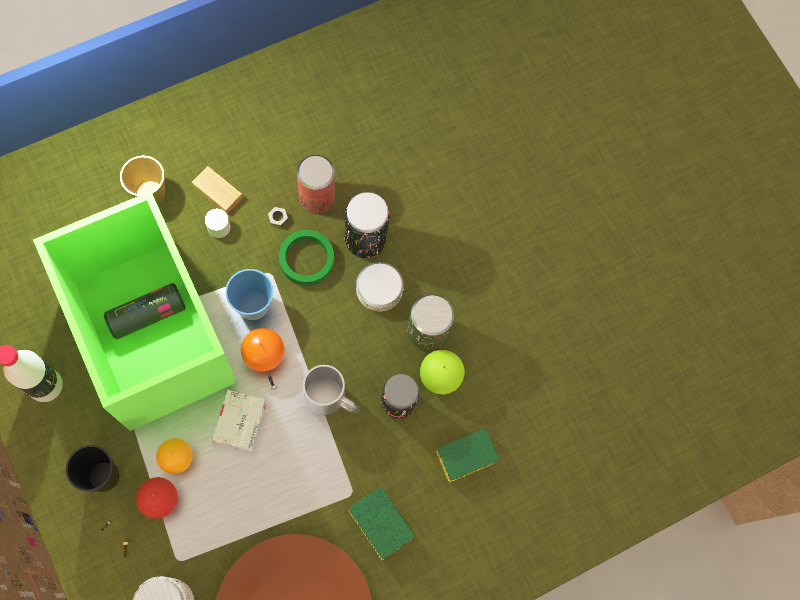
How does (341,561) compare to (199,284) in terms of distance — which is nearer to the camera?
(341,561)

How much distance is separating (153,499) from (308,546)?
0.27 metres

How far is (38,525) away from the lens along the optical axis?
1.76 m

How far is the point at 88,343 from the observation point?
66.05 inches

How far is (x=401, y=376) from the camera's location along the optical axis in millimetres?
1769

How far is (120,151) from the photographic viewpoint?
1962 millimetres

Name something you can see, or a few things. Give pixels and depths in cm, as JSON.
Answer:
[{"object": "can", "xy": [316, 183], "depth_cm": 183.6}, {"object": "cup", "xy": [143, 177], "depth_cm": 192.7}]

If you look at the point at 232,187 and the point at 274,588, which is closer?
the point at 274,588

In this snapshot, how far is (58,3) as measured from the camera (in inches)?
121.32

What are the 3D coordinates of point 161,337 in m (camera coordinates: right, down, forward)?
(-0.423, 0.067, 1.863)

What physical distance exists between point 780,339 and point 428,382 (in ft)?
2.18

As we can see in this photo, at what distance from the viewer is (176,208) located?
1.94 metres

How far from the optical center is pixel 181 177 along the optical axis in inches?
76.94

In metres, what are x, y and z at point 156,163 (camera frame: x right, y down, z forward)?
(-0.434, -0.243, 1.871)

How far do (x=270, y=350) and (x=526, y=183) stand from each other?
58.7 cm

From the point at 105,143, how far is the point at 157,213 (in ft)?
1.13

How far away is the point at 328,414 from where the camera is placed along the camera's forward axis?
184.4 centimetres
